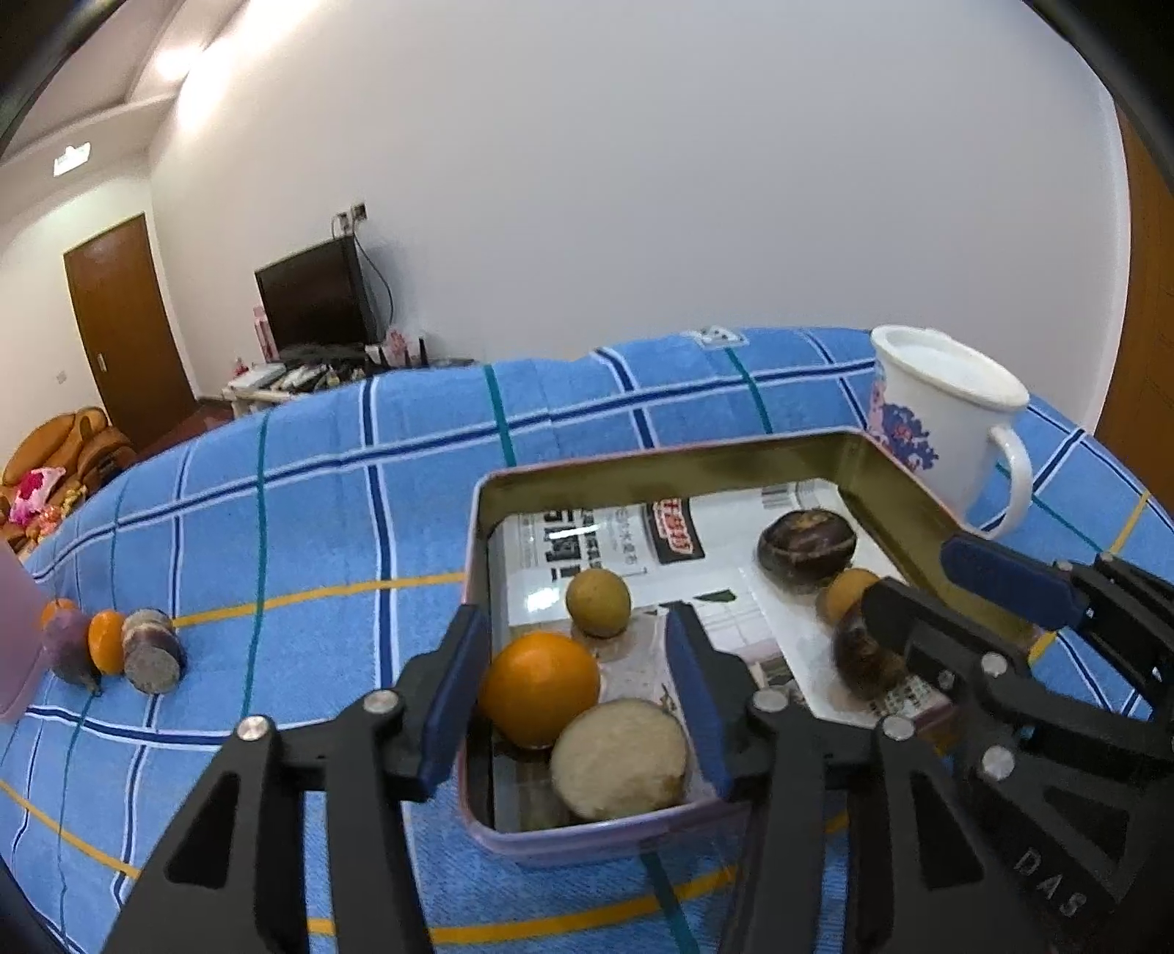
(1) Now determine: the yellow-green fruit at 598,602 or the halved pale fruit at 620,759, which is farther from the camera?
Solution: The yellow-green fruit is further away.
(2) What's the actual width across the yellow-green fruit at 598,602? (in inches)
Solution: 1.0 inches or so.
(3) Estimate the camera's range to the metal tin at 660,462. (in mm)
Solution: The camera is 207 millimeters from the metal tin at 660,462.
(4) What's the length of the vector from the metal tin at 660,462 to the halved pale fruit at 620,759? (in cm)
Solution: It comes to 14.0 centimeters.
